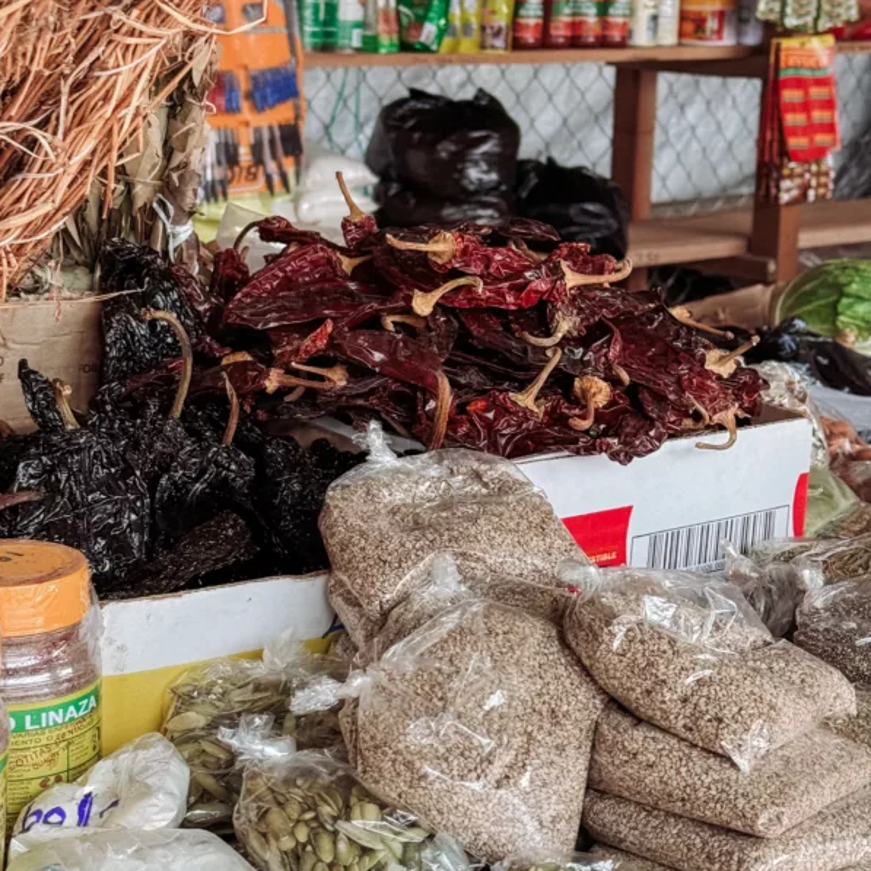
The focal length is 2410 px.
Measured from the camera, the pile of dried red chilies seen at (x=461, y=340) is 159.6 cm away.
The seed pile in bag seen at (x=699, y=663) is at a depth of 120.5 cm.
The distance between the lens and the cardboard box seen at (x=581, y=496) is 153.2 cm.
